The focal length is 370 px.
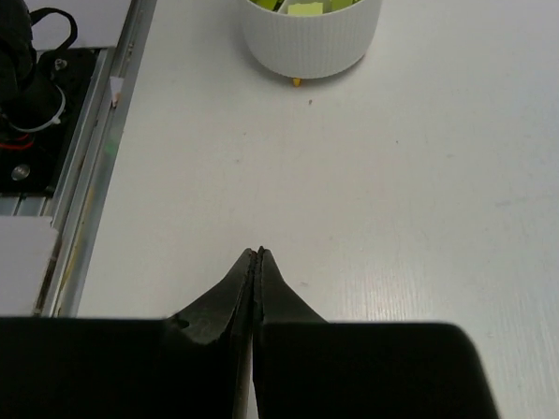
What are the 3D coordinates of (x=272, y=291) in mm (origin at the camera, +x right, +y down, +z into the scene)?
(-2, 22, 98)

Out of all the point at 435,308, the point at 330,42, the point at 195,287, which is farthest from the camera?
the point at 330,42

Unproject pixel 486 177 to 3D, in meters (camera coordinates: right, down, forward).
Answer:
(0.195, -0.030, 0.347)

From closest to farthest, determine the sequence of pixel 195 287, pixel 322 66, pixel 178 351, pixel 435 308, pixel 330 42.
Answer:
pixel 178 351, pixel 435 308, pixel 195 287, pixel 330 42, pixel 322 66

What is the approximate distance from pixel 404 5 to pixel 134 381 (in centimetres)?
52.6

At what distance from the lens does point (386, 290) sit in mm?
310

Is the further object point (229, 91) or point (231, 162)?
point (229, 91)

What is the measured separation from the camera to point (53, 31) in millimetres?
482

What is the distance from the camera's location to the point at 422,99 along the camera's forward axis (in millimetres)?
391

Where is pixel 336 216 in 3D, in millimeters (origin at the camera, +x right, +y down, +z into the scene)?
(53, 7, 342)

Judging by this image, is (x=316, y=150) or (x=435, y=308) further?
(x=316, y=150)

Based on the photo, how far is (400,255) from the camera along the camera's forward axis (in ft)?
1.055

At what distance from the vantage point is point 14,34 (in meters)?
0.306

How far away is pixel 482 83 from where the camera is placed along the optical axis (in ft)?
1.291

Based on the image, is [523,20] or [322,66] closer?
[322,66]

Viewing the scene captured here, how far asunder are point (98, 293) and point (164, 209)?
98 mm

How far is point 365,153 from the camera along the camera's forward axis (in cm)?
36.8

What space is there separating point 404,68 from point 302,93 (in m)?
0.117

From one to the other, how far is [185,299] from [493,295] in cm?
26.0

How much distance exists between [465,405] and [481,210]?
348mm

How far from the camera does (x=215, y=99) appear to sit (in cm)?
41.4

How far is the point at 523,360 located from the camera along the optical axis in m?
0.279

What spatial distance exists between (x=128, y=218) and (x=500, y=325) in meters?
0.343
